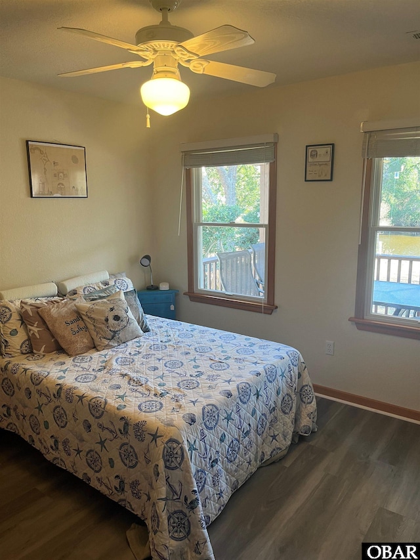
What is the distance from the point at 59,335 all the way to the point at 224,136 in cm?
221

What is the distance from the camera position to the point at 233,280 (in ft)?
13.0

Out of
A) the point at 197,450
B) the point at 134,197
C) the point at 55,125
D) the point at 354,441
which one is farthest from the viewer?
the point at 134,197

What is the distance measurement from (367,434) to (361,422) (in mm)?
165

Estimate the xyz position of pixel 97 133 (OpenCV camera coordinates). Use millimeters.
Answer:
(-1010, -1313, 3719)

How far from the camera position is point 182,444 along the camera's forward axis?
1860 millimetres

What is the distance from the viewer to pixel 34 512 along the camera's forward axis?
222 cm

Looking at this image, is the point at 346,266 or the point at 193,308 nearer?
the point at 346,266

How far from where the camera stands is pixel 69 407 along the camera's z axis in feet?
7.41

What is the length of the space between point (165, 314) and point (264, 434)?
1957 millimetres

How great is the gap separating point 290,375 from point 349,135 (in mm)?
1814

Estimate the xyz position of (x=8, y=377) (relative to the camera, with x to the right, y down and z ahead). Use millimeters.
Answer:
(-1289, 622, 2656)

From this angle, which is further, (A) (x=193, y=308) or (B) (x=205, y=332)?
(A) (x=193, y=308)

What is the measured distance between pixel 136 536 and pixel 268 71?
9.78 feet

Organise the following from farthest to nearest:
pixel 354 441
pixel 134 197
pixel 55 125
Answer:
pixel 134 197 > pixel 55 125 > pixel 354 441

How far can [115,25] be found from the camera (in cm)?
216

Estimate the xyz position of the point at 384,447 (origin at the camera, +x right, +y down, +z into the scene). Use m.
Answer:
(1.16, 1.11, 2.74)

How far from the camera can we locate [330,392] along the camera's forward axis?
11.3ft

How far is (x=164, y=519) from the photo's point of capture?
1.80 metres

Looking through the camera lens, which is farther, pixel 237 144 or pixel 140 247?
pixel 140 247

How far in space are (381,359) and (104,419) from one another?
213 cm

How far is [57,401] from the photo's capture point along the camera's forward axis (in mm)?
2328

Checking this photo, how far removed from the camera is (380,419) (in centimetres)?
308
